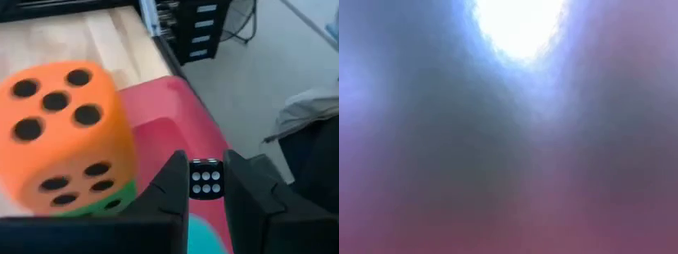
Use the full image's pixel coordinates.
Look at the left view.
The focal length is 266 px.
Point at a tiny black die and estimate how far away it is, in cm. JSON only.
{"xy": [204, 181], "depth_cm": 9.7}
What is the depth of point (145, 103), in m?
0.34
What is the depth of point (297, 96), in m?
0.72
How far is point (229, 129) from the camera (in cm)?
135.7
